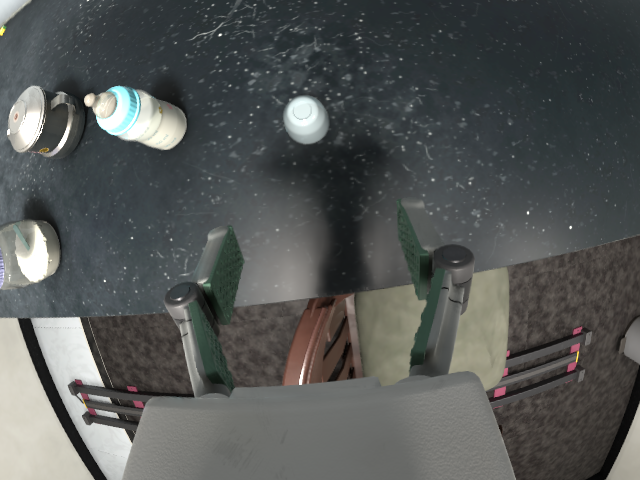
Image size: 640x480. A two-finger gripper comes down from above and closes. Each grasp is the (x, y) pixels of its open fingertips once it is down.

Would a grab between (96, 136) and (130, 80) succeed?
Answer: Yes

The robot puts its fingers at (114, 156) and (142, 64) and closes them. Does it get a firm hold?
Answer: No

